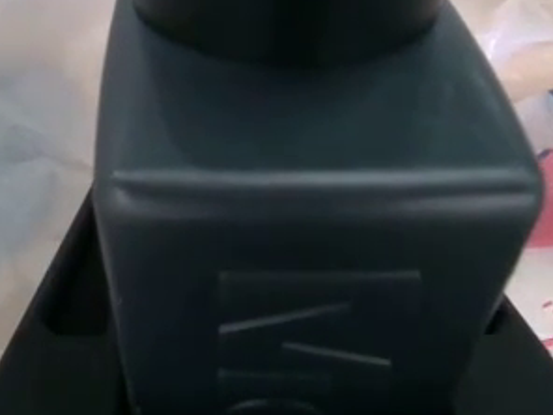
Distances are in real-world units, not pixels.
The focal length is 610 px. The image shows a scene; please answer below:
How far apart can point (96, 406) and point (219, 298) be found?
26 millimetres

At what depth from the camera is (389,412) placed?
71 mm

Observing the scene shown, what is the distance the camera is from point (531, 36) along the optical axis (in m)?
0.19

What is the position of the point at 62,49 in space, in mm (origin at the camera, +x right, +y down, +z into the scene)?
(-53, -39, 145)

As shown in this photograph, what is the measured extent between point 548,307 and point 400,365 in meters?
0.12

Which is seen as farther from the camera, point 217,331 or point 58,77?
point 58,77

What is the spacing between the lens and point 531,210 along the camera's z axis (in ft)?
0.18

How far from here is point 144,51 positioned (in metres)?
0.06

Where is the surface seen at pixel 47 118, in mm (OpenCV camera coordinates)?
(-57, -22, 147)

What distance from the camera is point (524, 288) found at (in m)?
0.17

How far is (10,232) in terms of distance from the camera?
13.7cm

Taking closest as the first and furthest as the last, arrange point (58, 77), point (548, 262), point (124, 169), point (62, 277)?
point (124, 169)
point (62, 277)
point (58, 77)
point (548, 262)

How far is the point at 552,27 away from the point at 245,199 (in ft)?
0.54

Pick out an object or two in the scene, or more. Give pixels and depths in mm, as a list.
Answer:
- dark grey square bottle (312, 161): 52 mm

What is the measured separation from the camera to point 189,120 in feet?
0.18

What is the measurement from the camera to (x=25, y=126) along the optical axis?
0.465 ft

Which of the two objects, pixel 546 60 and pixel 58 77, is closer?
pixel 58 77
